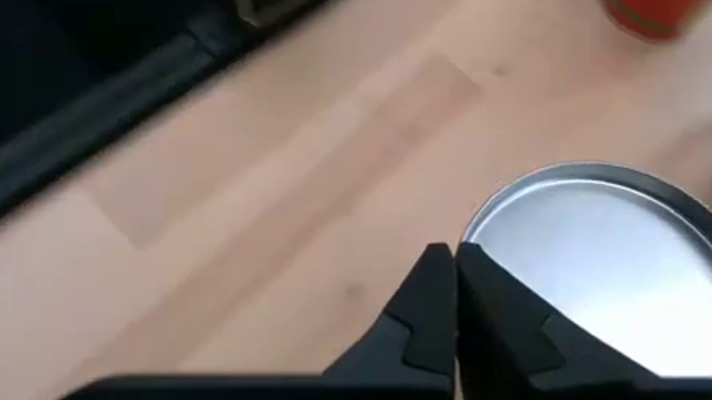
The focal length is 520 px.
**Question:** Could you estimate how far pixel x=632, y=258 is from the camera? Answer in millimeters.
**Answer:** 113 millimeters

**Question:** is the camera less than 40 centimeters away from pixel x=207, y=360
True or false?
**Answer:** true

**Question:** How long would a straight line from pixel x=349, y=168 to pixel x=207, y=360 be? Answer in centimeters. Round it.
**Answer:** 10 centimeters

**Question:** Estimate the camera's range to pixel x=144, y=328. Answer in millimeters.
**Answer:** 219 millimeters

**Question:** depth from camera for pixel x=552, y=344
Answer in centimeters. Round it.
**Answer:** 7 centimeters

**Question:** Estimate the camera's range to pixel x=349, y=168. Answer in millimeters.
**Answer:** 254 millimeters

